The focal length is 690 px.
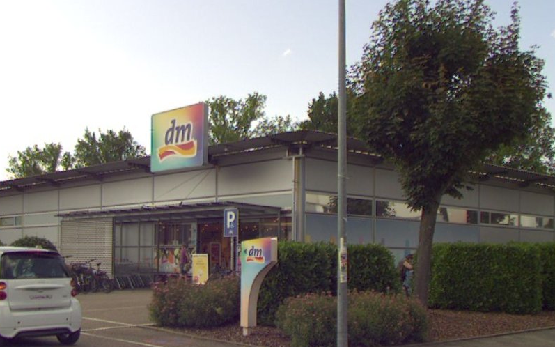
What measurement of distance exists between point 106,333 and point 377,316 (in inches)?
191

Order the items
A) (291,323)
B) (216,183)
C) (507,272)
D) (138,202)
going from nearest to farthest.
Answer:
(291,323)
(507,272)
(216,183)
(138,202)

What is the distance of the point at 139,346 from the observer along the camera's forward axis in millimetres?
10522

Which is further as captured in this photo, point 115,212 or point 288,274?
point 115,212

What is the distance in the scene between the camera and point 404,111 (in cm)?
1551

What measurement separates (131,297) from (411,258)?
8.50m

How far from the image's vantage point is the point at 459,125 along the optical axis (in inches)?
583

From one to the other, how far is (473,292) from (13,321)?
12988 millimetres

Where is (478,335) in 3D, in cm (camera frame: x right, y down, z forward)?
(381, 301, 1369)

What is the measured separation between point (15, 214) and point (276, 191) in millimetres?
18592

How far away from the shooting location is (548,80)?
52.8 ft

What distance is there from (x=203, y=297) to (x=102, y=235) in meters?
13.3

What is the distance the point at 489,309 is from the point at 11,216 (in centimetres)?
2545

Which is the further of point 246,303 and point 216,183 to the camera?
point 216,183

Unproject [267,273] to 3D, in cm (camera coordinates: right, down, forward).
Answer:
(-20, 186, 1334)

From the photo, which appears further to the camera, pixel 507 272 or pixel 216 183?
pixel 216 183

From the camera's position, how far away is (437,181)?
641 inches

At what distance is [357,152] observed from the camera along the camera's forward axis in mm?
23673

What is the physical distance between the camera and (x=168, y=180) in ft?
86.6

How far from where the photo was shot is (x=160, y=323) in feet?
43.8

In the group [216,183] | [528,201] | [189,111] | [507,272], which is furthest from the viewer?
[528,201]

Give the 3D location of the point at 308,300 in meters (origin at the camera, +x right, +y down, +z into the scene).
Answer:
(0.48, 1.95, 11.10)

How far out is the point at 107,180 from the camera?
1155 inches
